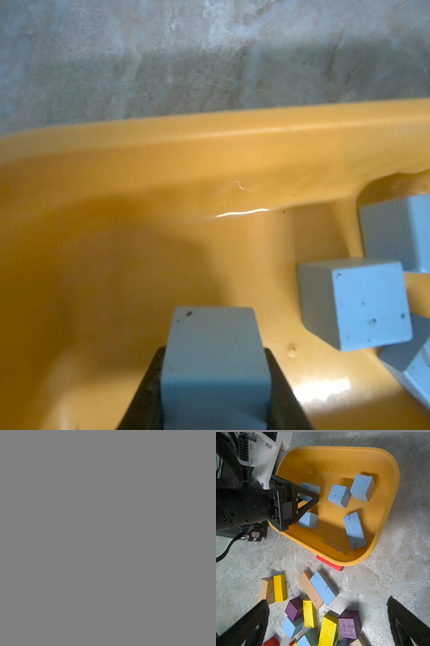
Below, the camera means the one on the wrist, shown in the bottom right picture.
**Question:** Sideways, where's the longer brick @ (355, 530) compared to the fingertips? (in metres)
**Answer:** 0.052 m to the right

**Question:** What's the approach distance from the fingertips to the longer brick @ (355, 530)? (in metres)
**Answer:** 0.138 m

